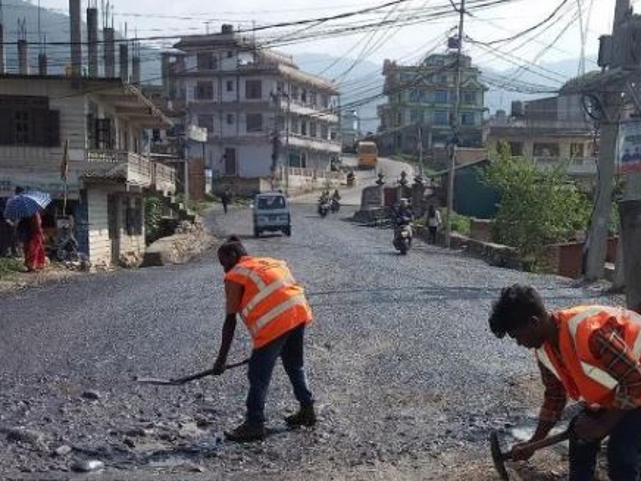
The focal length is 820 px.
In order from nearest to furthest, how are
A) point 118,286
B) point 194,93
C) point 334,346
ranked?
point 334,346 < point 118,286 < point 194,93

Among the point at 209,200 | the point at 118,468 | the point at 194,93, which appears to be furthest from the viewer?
the point at 194,93

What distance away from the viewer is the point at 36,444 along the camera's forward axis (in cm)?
508

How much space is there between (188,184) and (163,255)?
3044 cm

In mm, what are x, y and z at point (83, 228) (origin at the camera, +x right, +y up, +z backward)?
(-7003, 340, -24717)

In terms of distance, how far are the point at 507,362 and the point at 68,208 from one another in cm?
1992

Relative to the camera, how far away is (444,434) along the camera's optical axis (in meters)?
5.25

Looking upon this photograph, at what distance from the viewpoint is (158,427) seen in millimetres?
5454

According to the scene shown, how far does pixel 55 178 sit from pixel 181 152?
2588 centimetres

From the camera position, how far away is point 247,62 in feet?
204

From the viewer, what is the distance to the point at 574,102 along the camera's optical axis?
5916 cm

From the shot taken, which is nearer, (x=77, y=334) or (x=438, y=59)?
(x=77, y=334)

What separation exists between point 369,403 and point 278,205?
82.3 ft

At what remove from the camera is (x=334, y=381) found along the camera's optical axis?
668cm

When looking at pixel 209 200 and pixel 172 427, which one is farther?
pixel 209 200

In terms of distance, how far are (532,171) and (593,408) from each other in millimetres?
21548

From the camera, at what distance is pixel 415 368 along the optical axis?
7057 millimetres

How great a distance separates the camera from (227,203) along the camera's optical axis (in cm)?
4686

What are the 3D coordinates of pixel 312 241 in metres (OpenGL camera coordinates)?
(-0.25, -0.05, -27.17)

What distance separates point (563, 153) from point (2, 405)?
49266 mm

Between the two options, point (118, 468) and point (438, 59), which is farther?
point (438, 59)

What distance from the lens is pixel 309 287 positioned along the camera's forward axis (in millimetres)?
13647

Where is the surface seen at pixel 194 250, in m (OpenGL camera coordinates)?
(-4.07, -0.34, -26.98)
